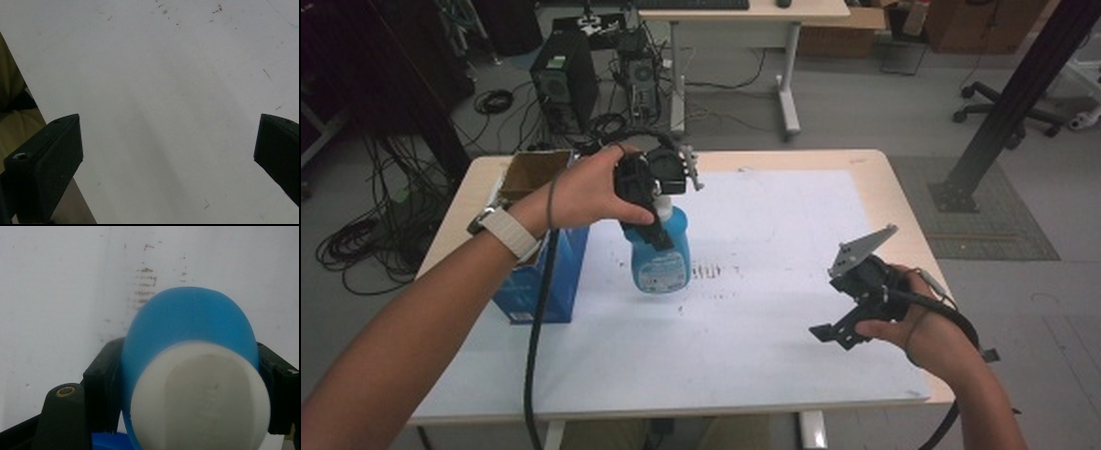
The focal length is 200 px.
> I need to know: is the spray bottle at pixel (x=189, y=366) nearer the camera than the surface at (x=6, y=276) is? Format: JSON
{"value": true}
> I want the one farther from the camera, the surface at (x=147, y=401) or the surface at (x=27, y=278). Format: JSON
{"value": "surface at (x=27, y=278)"}
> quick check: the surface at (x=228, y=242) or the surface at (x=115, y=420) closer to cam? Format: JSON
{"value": "surface at (x=115, y=420)"}
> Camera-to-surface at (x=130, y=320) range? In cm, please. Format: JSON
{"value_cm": 30.8}
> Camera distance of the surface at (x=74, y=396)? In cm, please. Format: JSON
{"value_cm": 6.9}
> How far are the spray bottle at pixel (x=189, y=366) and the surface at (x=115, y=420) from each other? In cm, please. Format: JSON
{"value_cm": 4.1}
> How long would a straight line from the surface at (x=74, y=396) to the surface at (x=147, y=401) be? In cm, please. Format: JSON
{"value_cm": 2.6}
